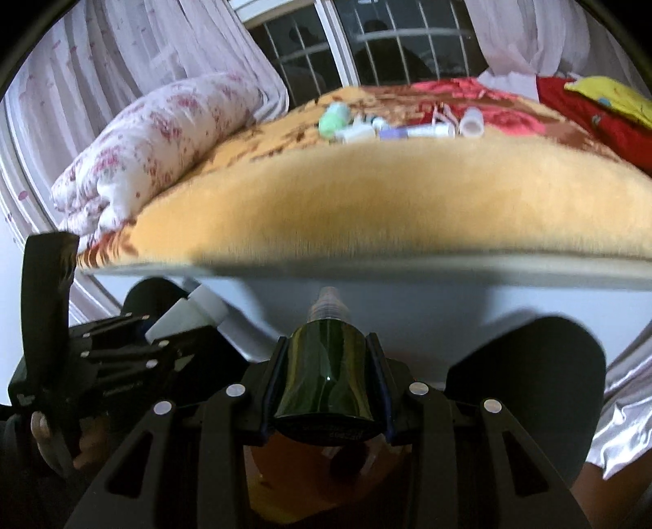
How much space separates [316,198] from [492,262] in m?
0.14

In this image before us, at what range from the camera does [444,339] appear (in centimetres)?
29.6

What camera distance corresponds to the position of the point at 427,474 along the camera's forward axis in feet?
0.14

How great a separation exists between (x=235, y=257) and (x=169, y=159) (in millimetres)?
388

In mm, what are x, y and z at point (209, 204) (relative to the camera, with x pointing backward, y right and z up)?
(-250, -134, 87)

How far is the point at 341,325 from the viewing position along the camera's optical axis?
0.10 m

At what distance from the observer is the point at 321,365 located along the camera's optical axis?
0.08 m

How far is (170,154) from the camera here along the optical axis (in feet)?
1.33

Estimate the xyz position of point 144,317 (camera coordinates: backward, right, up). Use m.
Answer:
(-0.173, -0.160, -0.030)

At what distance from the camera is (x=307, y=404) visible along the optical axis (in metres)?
0.07

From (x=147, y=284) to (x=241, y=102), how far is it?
64.2 centimetres

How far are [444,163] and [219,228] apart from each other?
21.1 centimetres

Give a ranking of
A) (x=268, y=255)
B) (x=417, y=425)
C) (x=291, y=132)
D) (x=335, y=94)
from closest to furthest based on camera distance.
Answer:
(x=417, y=425) < (x=268, y=255) < (x=291, y=132) < (x=335, y=94)

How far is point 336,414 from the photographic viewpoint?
0.07m

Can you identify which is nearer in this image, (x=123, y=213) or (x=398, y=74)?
(x=123, y=213)

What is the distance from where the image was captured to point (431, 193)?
15.0cm

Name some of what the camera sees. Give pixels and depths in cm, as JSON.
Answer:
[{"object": "blanket", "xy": [367, 195], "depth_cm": 16.7}, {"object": "dark green spray bottle", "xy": [326, 366], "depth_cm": 8.3}]

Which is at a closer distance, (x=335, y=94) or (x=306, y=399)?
(x=306, y=399)
